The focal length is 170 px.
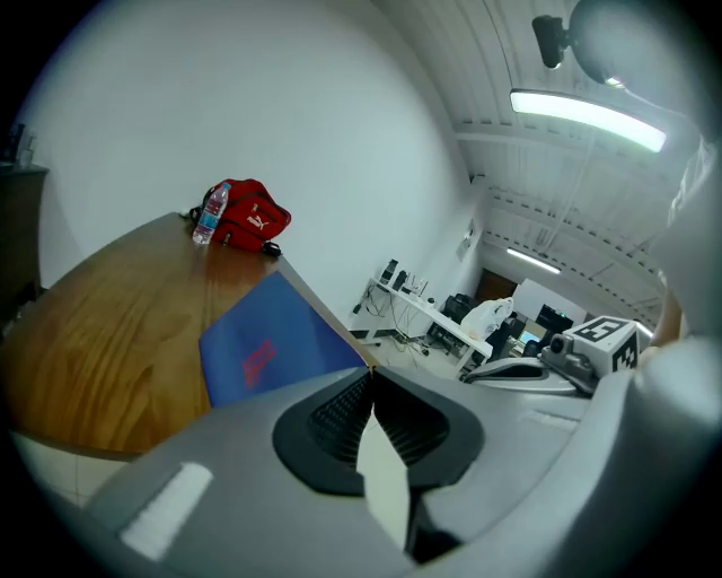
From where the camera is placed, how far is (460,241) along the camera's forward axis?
7.305ft

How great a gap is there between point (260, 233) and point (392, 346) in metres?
2.109

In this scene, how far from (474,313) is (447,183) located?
153.6 cm

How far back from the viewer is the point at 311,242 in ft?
3.520

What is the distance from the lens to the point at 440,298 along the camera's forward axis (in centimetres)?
275.8

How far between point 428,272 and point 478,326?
129.6 cm

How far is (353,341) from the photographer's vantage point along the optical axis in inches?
15.62

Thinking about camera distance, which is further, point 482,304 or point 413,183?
point 413,183

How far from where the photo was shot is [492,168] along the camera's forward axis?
1812mm

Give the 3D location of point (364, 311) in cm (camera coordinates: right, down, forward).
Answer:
(0.3, 24.7, 175.4)

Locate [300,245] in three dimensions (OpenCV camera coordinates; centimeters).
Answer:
(-41.0, -26.8, 103.5)

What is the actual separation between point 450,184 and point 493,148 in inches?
31.40

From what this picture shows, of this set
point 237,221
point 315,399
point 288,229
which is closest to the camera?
point 315,399

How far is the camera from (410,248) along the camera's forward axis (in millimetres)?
1824

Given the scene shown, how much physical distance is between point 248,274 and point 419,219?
1700 mm

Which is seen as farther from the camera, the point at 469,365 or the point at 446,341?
the point at 446,341

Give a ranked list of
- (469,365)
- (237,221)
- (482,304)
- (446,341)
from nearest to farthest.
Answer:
1. (237,221)
2. (482,304)
3. (469,365)
4. (446,341)

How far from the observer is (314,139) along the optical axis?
0.762 m

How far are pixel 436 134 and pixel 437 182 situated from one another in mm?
497

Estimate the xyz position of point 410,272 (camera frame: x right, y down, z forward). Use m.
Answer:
(0.558, -0.181, 2.049)

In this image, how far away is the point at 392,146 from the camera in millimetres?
1072

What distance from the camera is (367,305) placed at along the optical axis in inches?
67.72
